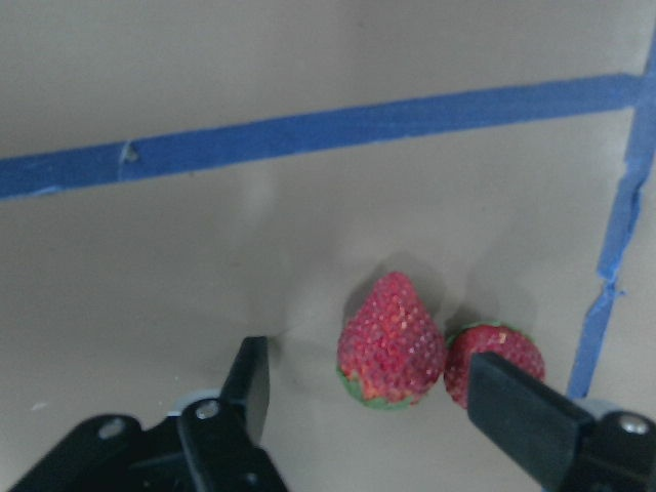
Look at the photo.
[request] Give the depth of the surface at <317, 361> relative to the camera. Answer in centimetres.
[reply] 15.7
[request] What's the depth to the surface at <272, 43> (centimetres)?
[reply] 10.7
[request] Has the surface at <408, 264> got more than 40 cm of space between it and the camera?
[reply] No
